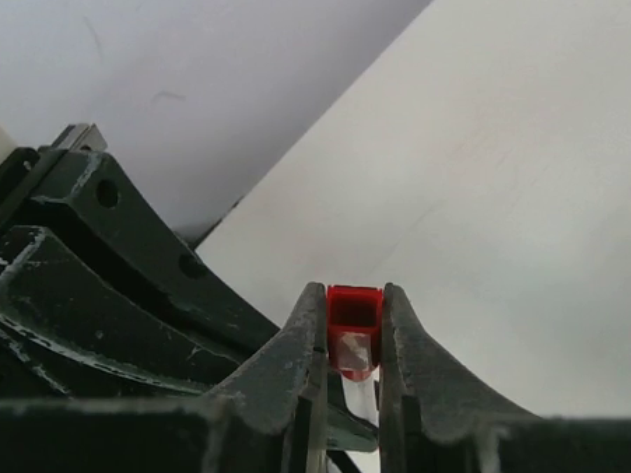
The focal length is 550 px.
Q1. Is pixel (428, 311) more than 62 cm from where the picture was taken? Reply YES or NO.
A1. NO

Q2. I want to know how far pixel (564, 287) is from the camera. Use a full sentence.
A2. The camera is separated from pixel (564, 287) by 38 cm.

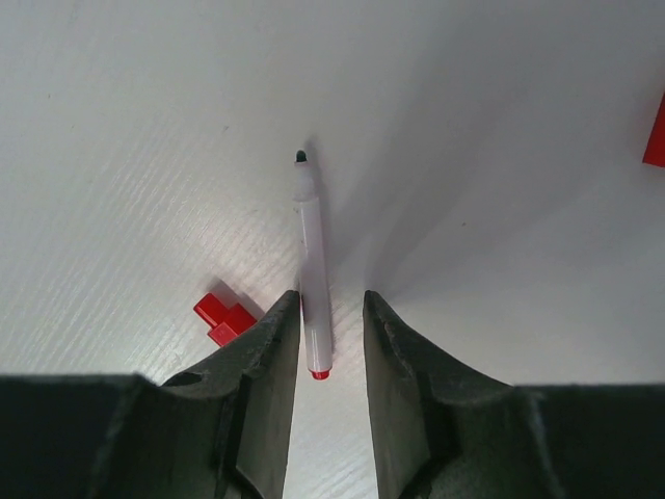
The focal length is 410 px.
Q3. Is pixel (221, 113) more than 30 cm from where the picture was taken? Reply YES or NO.
A3. NO

Q4. I want to know how far pixel (84, 355) is from the camera. Use a full sentence.
A4. The camera is separated from pixel (84, 355) by 17 cm.

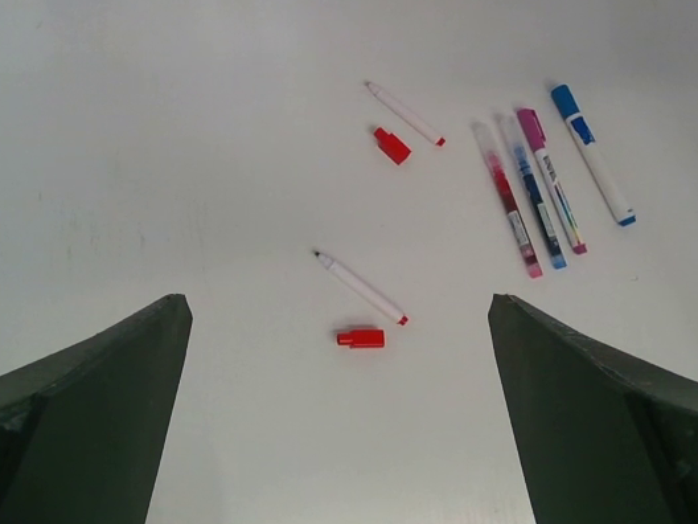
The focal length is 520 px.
Q5. Is pixel (245, 72) more than 19 cm from where the picture was taken? Reply YES or NO.
A5. YES

Q6. I want to know how far pixel (295, 467) is from the camera. Use a full sentence.
A6. The camera is separated from pixel (295, 467) by 36 cm.

